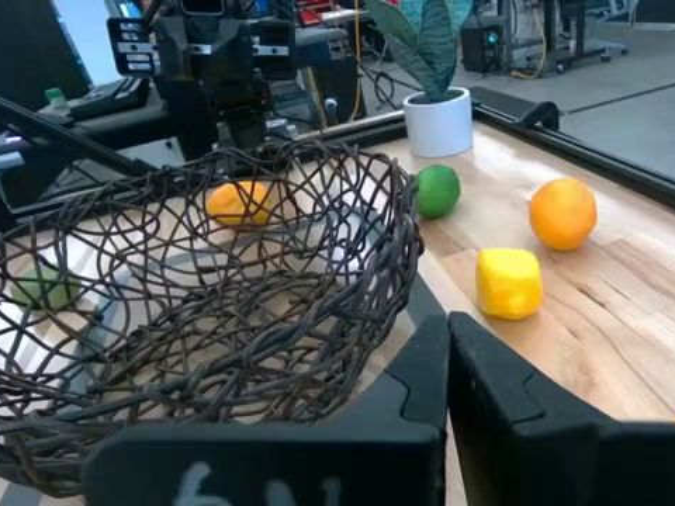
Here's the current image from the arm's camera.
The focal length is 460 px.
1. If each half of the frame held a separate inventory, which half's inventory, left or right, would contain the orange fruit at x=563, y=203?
Right
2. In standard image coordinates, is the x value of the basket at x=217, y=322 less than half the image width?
Yes
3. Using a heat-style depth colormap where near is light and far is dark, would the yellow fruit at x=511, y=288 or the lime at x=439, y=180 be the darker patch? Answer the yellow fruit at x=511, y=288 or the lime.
The lime
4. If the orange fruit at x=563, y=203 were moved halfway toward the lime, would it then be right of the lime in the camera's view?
Yes
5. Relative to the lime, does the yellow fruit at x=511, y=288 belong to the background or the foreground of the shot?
The foreground
